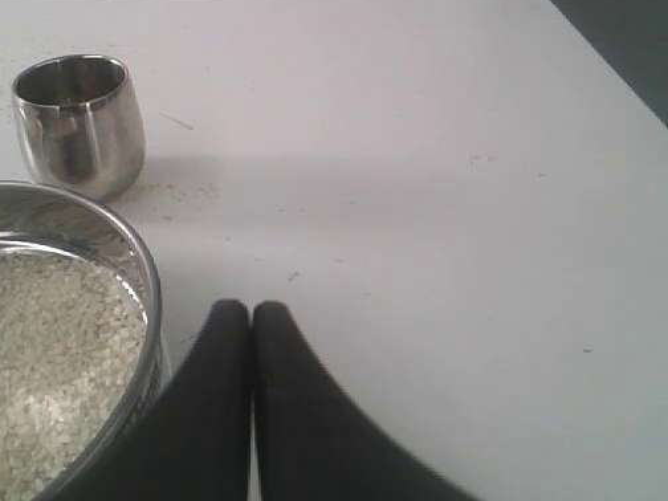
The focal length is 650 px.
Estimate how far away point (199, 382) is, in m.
0.088
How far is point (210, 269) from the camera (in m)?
0.356
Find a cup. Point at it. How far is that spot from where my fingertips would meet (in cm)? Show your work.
Where the fingertips would meet: at (251, 360), depth: about 12.0 cm
Cup: at (80, 126), depth: about 36.1 cm
Forward = object depth - fingertip depth = 36.1 - 12.0 = 24.1 cm
Right of the fingertips: about -9.1 cm
Down from the fingertips: about -6.2 cm
Total distance = sqrt(forward^2 + right^2 + down^2) = sqrt(24.1^2 + (-9.1)^2 + (-6.2)^2) = 26.5 cm
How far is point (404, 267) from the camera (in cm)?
35.2
